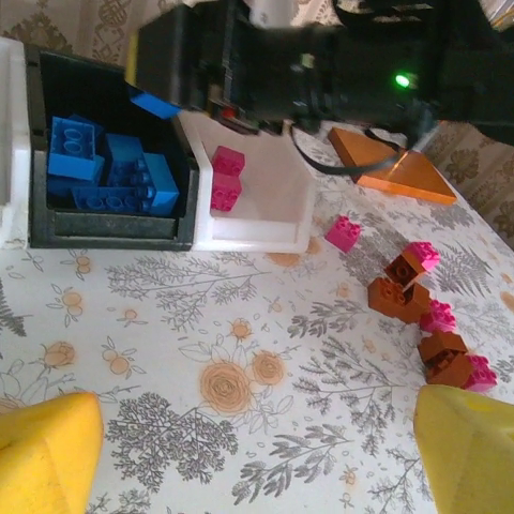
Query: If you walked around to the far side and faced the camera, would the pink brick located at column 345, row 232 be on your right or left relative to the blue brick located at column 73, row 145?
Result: left
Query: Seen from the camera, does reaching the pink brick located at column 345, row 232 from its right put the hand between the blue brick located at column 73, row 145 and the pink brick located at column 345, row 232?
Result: no
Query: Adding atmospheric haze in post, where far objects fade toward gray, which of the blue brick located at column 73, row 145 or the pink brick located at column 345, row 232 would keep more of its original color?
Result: the blue brick
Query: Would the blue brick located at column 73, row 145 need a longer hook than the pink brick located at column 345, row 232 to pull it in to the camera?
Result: no
